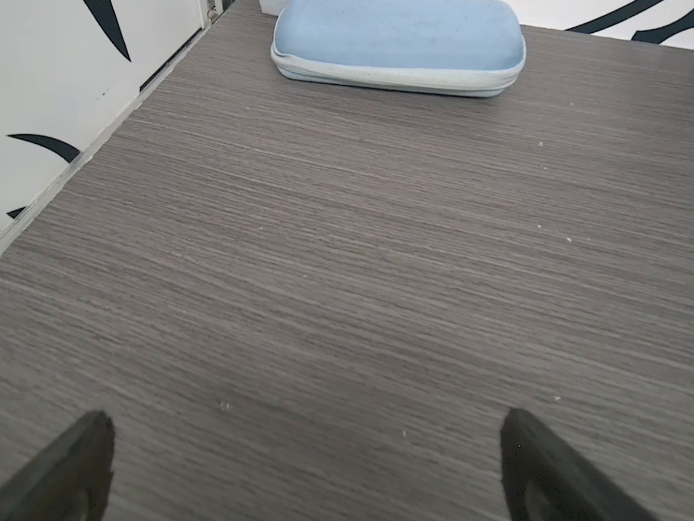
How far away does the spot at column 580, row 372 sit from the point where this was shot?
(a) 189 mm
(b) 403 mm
(a) 189 mm
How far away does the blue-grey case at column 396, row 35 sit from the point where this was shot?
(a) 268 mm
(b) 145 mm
(a) 268 mm
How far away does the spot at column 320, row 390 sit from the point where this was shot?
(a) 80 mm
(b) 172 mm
(b) 172 mm
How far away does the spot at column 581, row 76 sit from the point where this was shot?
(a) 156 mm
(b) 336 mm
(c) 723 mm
(b) 336 mm
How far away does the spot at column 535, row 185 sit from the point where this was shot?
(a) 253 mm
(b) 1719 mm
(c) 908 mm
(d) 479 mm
(a) 253 mm
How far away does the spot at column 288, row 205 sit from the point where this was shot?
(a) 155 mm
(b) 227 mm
(b) 227 mm
